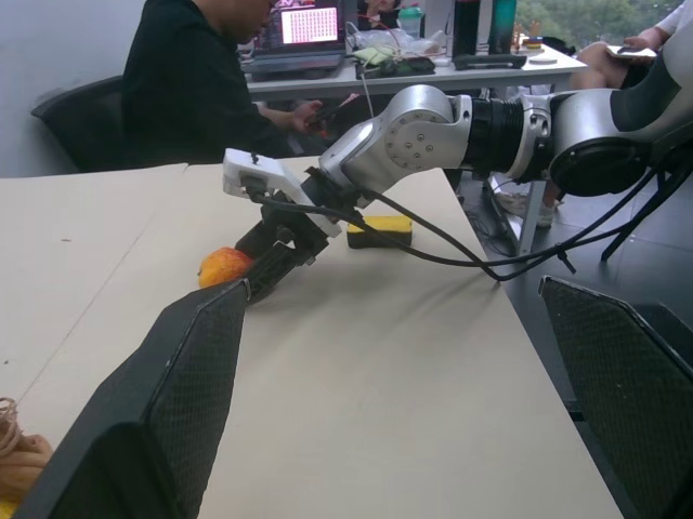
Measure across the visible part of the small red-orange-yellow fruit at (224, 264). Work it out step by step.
Actual span ≈ 4.7 cm
Endpoints: (199, 271), (249, 258)
Span in pixels = sqrt((249 - 199)^2 + (271 - 258)^2) = 52 px
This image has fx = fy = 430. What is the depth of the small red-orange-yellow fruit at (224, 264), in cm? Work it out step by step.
Depth = focal length * actual span / span in pixels = 430 * 4.7 / 52 = 38.9 cm
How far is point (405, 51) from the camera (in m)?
1.135
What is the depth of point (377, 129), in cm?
35.0
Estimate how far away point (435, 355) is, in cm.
34.2
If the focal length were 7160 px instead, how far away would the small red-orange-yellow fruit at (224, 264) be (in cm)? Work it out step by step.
Depth = focal length * actual span / span in pixels = 7160 * 4.7 / 52 = 647.2 cm
